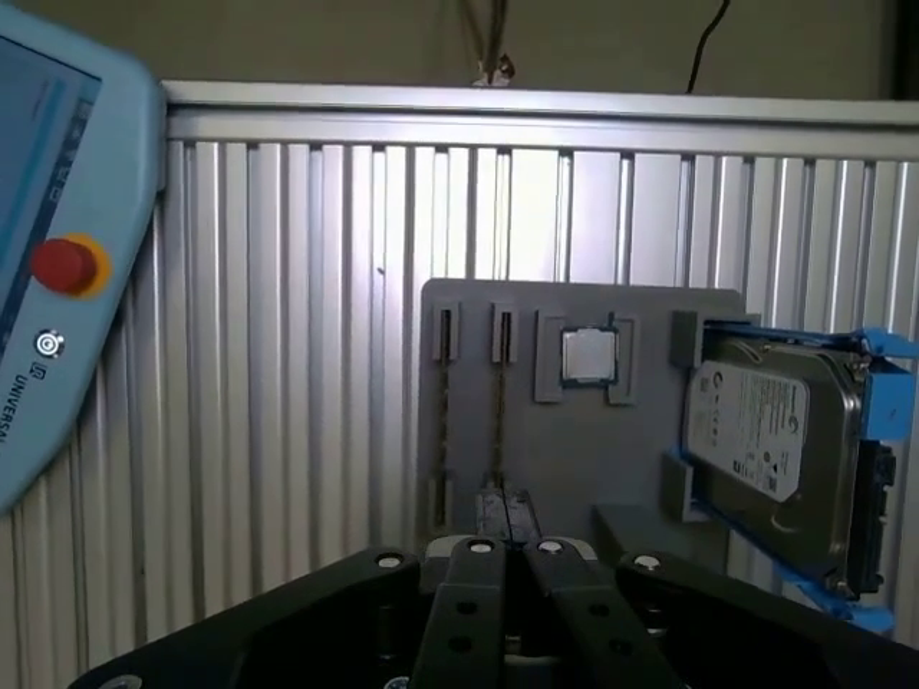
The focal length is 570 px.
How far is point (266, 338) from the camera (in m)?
0.367
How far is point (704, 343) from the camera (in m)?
0.339
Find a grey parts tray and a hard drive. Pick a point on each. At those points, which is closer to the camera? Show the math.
Grey parts tray: pixel (579, 431), depth ≈ 36.7 cm
Hard drive: pixel (783, 429), depth ≈ 26.1 cm
Compare the depths: 26.1 < 36.7
Answer: hard drive
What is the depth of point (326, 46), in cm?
108.5
